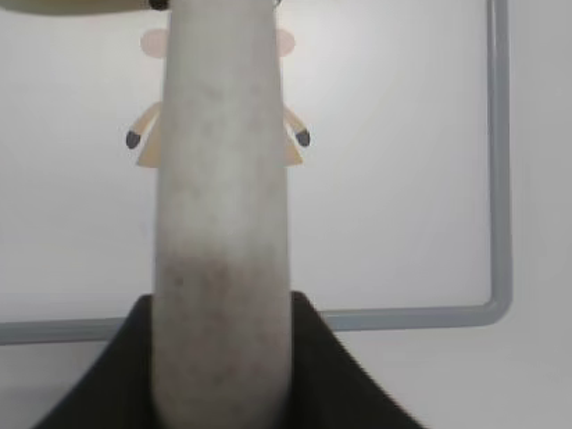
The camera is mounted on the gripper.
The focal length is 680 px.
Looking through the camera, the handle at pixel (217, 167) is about 9 centimeters away.
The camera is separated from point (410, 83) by 25 centimeters.
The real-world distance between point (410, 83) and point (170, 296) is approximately 19 centimeters.
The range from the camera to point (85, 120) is 24 centimeters.
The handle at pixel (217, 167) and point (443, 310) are 19 centimeters apart.
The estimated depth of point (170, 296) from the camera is 9 centimeters.
